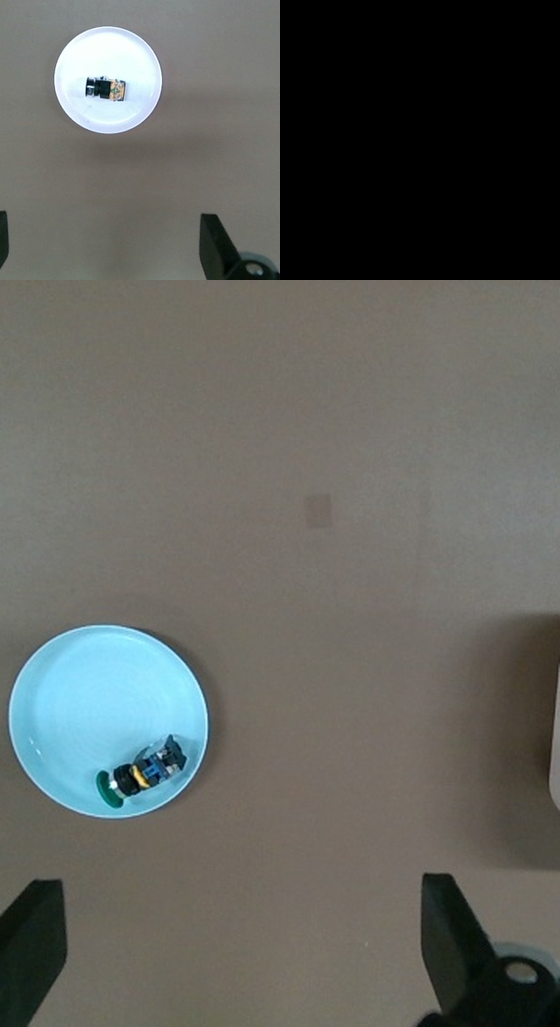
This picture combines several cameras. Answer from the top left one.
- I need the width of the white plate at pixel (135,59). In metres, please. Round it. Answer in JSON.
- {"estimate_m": 0.19}
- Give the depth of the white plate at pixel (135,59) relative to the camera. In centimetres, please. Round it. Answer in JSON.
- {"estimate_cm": 58}
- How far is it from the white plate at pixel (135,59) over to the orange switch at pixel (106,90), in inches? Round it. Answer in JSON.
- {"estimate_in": 3}
